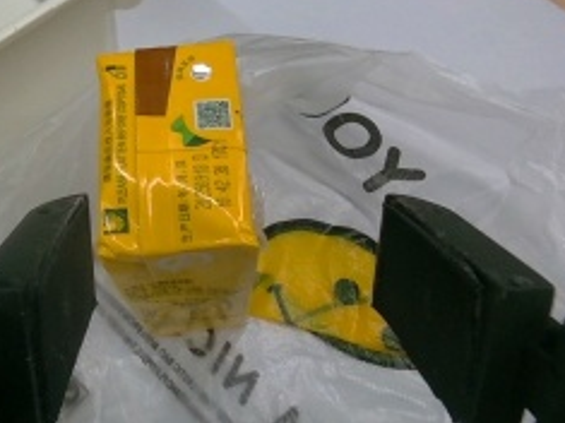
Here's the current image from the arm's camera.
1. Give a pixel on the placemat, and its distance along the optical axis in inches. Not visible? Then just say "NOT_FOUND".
NOT_FOUND
2. Compared with the yellow juice carton, is the surface at column 306, row 366 farther from the camera? Yes or no? Not visible? Then just say "NOT_FOUND".
yes
